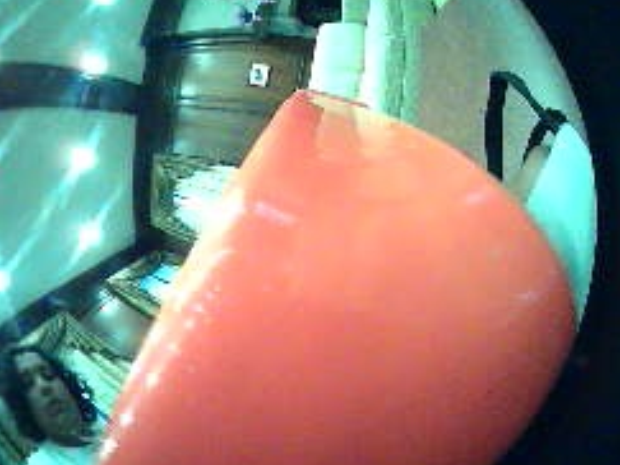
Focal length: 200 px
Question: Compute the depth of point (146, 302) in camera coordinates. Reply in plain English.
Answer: Point (146, 302) appears at a camera distance of 2.43 meters.

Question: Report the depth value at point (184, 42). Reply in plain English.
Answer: From the lens, point (184, 42) is about 2.18 meters away.

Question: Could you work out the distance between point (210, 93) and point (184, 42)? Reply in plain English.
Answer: A string stretched from point (210, 93) to point (184, 42) would measure 1.38 meters.

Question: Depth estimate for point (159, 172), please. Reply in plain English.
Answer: The z-distance from the camera to point (159, 172) is 2.88 meters.

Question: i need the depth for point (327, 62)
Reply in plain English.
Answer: The image puts point (327, 62) at a depth of 1.21 meters.

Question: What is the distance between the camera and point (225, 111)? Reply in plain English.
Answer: From where the picture was taken, point (225, 111) is about 2.80 meters away.

